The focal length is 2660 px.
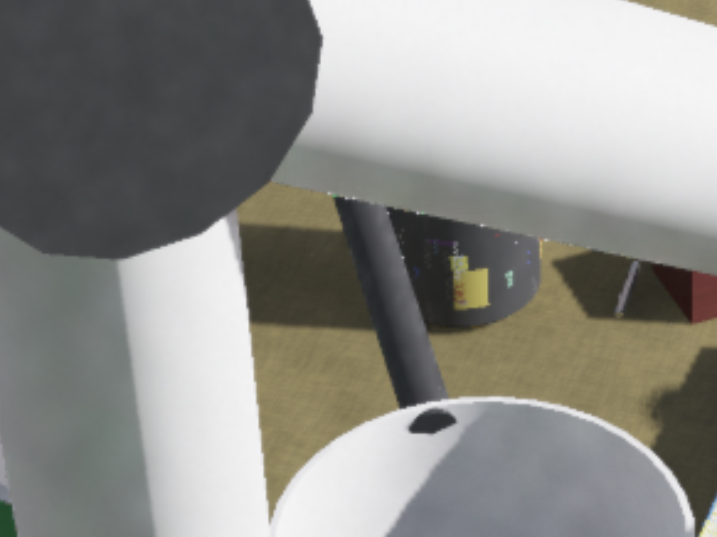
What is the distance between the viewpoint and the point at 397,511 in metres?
1.15

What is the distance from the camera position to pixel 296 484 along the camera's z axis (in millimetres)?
1087

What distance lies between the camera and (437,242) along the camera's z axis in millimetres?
1275

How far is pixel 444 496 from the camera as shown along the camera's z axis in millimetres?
1150

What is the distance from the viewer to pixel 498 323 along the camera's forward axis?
1.31 meters

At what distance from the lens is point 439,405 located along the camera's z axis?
1.12 meters

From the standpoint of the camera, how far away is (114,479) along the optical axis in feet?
2.33

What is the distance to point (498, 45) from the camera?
69.1 cm

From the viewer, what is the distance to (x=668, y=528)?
1.09 metres
